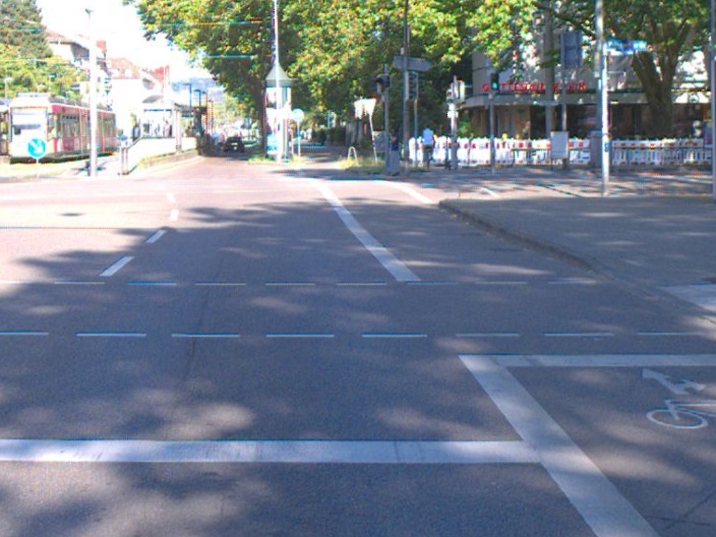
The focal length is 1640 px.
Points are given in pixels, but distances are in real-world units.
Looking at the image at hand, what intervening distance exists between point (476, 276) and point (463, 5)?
5288 cm

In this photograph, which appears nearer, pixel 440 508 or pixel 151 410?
pixel 440 508

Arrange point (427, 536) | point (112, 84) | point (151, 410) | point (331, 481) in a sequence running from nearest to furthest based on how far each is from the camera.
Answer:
point (427, 536) < point (331, 481) < point (151, 410) < point (112, 84)

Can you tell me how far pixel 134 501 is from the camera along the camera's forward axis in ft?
23.0

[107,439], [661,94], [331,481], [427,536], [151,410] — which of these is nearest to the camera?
[427,536]

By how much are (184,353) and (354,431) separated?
3032 millimetres

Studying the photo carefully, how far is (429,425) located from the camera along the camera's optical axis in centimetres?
881

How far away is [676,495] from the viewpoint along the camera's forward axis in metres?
7.21

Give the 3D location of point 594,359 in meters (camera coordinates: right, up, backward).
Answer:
(1.60, -0.58, -11.22)

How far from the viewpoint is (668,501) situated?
719cm

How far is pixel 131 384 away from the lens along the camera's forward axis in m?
10.0

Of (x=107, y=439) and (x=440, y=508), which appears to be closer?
(x=440, y=508)

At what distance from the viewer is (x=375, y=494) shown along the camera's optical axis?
7192 mm

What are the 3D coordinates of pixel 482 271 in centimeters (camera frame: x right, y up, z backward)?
(137, -2, -1820)

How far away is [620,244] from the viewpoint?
2043cm

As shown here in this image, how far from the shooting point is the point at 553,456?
793 centimetres

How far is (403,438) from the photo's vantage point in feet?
28.1

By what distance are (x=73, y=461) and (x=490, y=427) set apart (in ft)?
7.47

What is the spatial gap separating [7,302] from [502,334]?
15.1 ft

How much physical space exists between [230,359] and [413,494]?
4.02 metres

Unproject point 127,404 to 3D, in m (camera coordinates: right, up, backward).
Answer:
(-1.31, -0.73, -9.40)

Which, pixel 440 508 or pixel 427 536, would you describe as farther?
pixel 440 508

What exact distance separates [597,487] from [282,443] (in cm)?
179
